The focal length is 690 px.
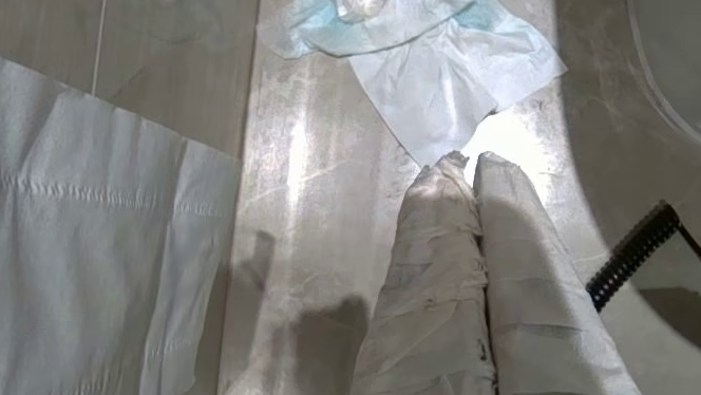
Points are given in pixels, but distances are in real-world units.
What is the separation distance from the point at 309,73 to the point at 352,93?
0.044 m

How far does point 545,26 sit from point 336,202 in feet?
0.842

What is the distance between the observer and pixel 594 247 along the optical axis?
0.617 m

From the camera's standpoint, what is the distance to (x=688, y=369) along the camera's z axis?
0.602 meters

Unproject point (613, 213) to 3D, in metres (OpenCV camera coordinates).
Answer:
(0.243, 0.014, 0.618)

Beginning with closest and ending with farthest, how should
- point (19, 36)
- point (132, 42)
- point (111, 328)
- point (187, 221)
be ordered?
point (111, 328)
point (187, 221)
point (19, 36)
point (132, 42)

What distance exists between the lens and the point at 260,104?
0.653 metres

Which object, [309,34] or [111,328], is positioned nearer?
[111,328]

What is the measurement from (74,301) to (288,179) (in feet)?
1.499

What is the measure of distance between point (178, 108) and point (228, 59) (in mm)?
119

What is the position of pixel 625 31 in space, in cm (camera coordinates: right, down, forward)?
(25.9, -15.8, 63.2)

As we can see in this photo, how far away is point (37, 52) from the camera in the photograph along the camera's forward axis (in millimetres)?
321

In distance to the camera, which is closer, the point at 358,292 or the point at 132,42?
the point at 132,42

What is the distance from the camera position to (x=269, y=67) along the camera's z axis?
0.656 meters

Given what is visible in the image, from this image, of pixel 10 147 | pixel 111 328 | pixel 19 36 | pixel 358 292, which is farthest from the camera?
pixel 358 292

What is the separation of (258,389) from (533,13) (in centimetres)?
43.1

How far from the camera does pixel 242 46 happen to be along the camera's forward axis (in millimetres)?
624

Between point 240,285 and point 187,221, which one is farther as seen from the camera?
point 240,285

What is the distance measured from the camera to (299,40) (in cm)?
65.3

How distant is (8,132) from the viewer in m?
0.153

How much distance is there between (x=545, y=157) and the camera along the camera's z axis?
2.062 ft

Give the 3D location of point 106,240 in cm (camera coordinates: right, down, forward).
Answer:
(-6.9, 1.2, 19.9)
